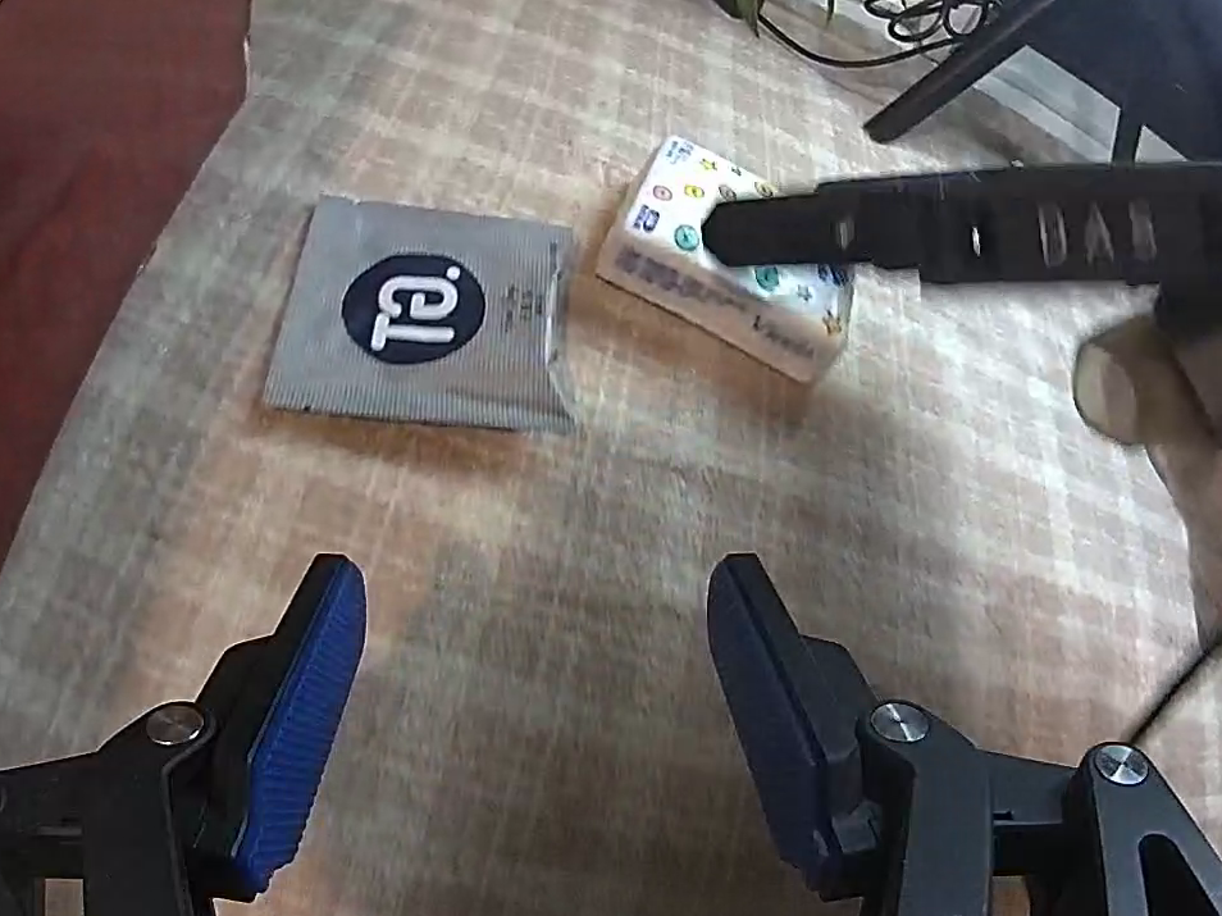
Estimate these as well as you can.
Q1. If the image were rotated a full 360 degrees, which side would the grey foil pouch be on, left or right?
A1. Left.

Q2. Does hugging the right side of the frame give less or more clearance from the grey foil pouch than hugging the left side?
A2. More.

